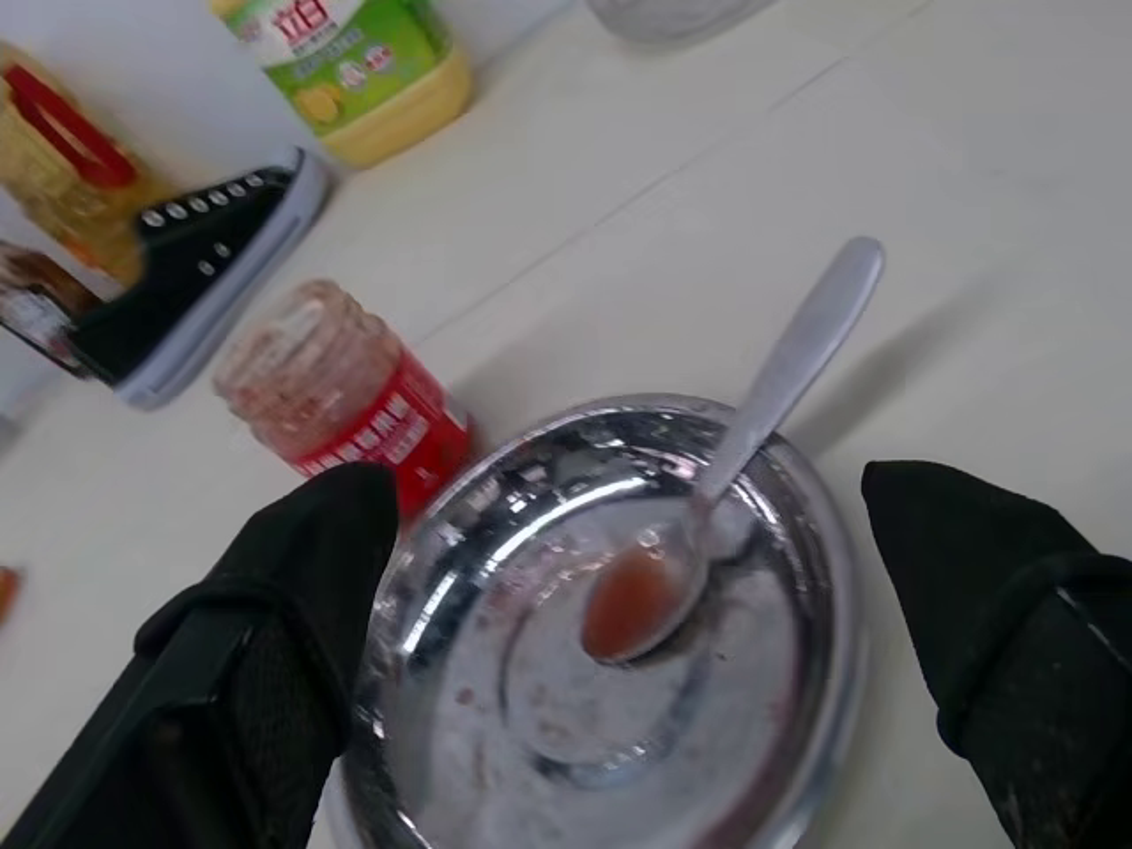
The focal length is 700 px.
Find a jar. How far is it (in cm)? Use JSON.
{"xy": [321, 379], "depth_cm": 21.9}
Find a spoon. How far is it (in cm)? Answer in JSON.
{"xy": [650, 584], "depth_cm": 18.1}
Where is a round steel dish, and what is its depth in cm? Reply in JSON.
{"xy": [501, 741], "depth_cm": 18.0}
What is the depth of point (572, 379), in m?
0.268
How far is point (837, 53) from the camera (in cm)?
33.6
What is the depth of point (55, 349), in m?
0.606
